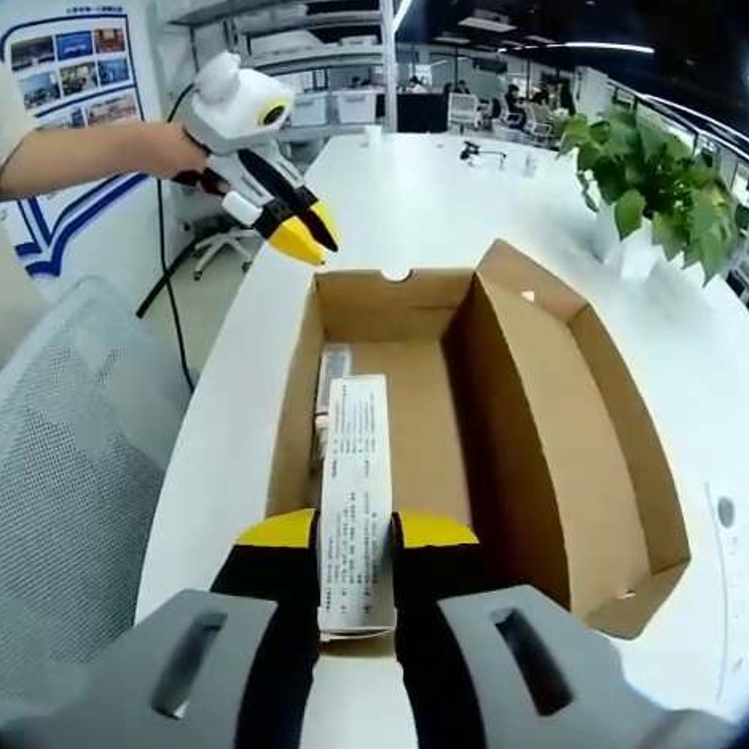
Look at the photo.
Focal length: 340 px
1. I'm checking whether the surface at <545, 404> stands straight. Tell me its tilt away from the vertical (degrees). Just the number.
60
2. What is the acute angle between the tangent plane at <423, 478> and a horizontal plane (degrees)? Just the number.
1
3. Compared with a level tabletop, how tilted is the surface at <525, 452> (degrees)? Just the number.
83
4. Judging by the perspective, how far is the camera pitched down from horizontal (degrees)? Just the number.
50
